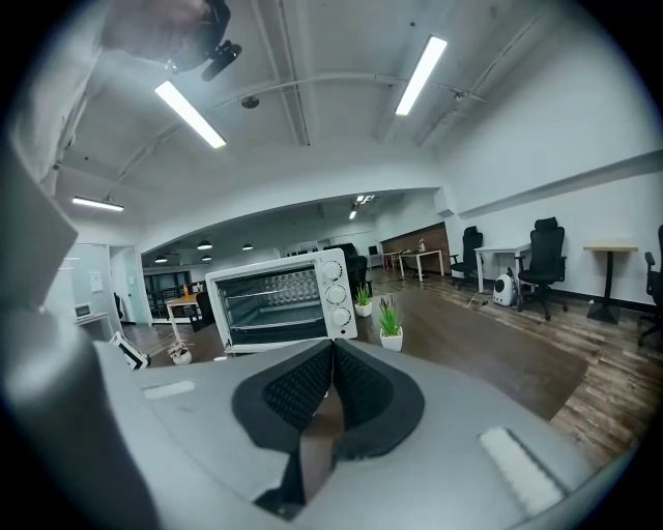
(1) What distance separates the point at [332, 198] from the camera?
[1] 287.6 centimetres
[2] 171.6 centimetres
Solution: 1
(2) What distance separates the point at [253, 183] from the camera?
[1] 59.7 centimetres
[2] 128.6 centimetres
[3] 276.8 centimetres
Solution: 3
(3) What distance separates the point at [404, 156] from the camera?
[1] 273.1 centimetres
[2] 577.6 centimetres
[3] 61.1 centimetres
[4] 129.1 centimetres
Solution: 1
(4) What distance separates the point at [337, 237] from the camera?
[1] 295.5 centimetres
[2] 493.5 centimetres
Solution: 2
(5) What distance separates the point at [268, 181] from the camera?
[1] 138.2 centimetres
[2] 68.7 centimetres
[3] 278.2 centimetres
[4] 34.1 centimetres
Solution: 3
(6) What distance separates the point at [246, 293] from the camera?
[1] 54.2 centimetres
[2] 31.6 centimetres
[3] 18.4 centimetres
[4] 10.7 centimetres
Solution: 1
